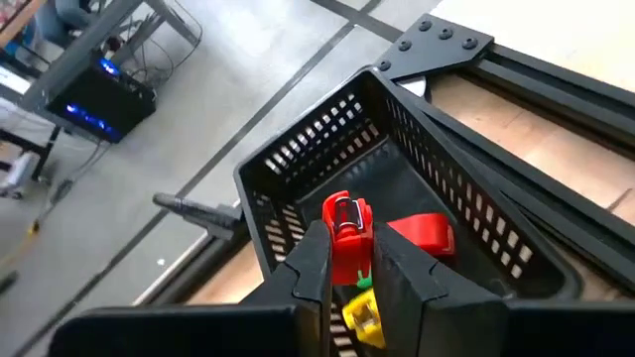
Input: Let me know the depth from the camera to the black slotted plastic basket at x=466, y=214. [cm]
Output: It's roughly 17 centimetres from the lens.
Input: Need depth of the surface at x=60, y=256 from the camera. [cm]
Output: Depth: 223 centimetres.
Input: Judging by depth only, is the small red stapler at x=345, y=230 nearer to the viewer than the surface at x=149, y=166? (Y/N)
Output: Y
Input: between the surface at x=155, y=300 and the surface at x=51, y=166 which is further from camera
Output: Looks like the surface at x=51, y=166.
